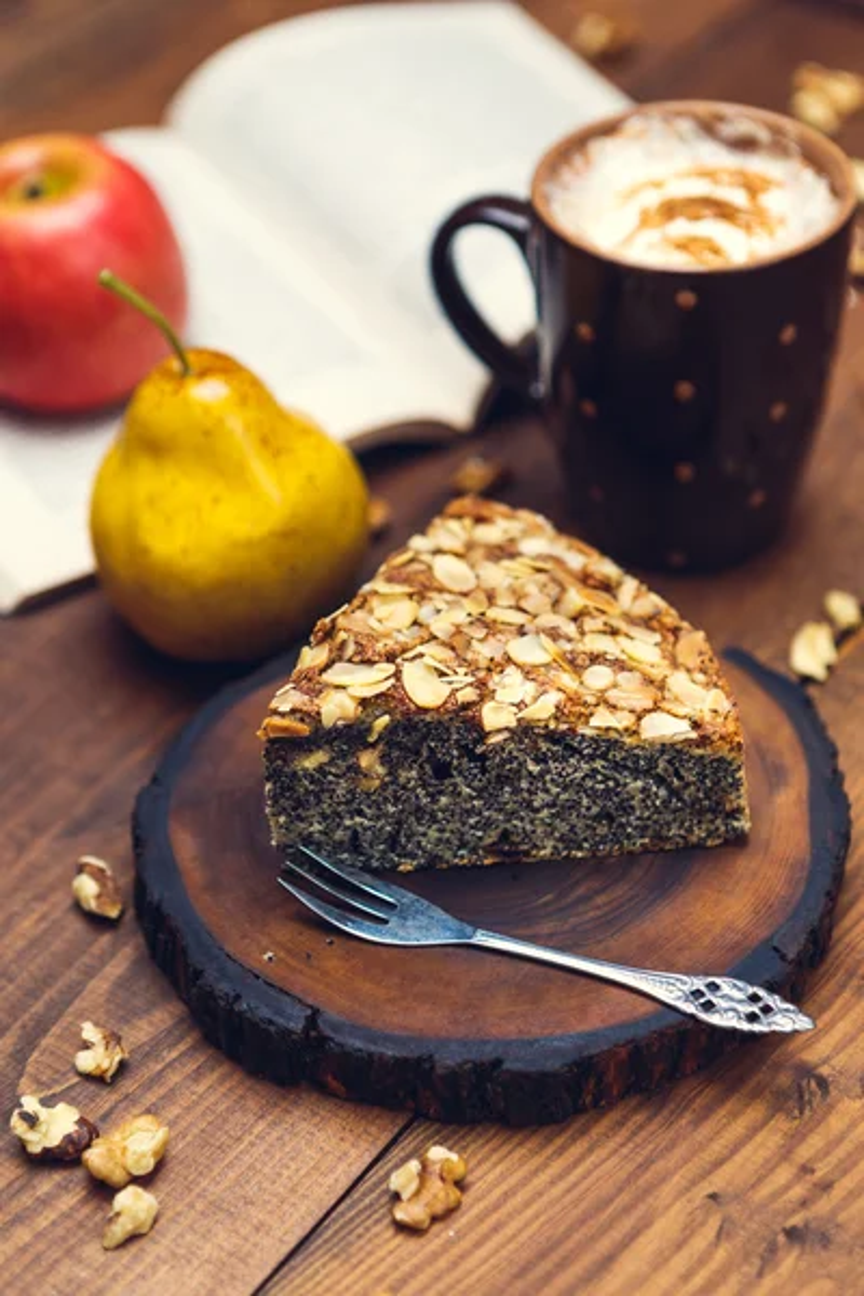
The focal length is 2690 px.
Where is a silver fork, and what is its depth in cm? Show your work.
Pixel: (443, 929)
Opposite edges: (284, 882), (811, 1029)
Size in the image = √((811 − 284)² + (1029 − 882)²) = 547 px
Actual size ≈ 13.5 cm
Depth = focal length × actual size / size in the image = 2690 × 13.5 / 547 = 66.4 cm
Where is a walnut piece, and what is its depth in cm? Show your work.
Pixel: (426, 1189)
Opposite edges: (398, 1223), (454, 1152)
Size in the image = √((454 − 398)² + (1223 − 1152)²) = 90 px
Actual size ≈ 2.1 cm
Depth = focal length × actual size / size in the image = 2690 × 2.1 / 90 = 62.8 cm
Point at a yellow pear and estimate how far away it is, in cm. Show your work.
Pixel: (221, 510)
Opposite edges: (113, 277), (264, 653)
Size in the image = √((264 − 113)² + (653 − 277)²) = 405 px
Actual size ≈ 11.0 cm
Depth = focal length × actual size / size in the image = 2690 × 11.0 / 405 = 73.1 cm
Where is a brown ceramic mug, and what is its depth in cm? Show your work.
Pixel: (670, 366)
Opposite edges: (571, 137), (752, 551)
Size in the image = √((752 − 571)² + (551 − 137)²) = 452 px
Actual size ≈ 12.6 cm
Depth = focal length × actual size / size in the image = 2690 × 12.6 / 452 = 75.0 cm
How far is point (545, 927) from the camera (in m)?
0.663
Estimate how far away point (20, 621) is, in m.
0.790
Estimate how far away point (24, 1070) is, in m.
0.662
